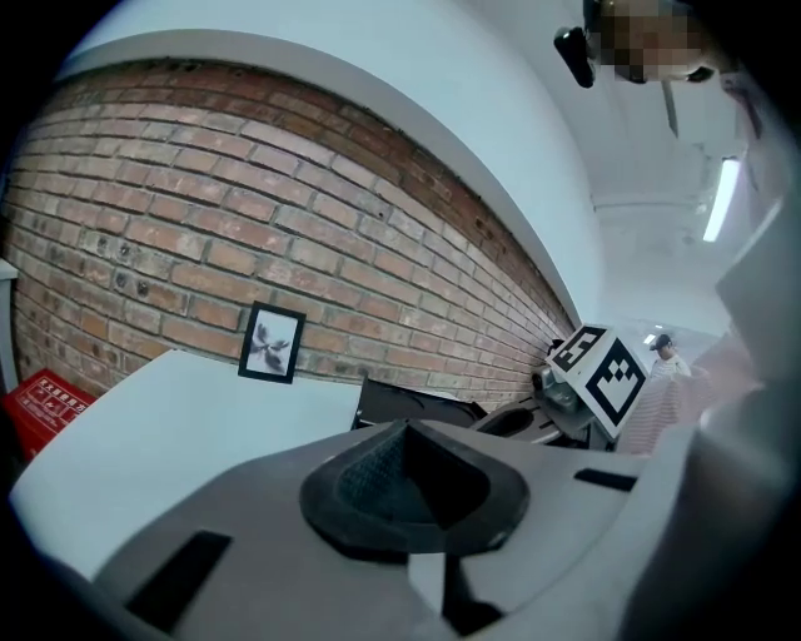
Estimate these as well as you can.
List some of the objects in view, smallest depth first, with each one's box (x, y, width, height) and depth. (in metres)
1. black tray: [352, 377, 135, 52], 0.272 m
2. black picture frame: [238, 302, 67, 82], 0.323 m

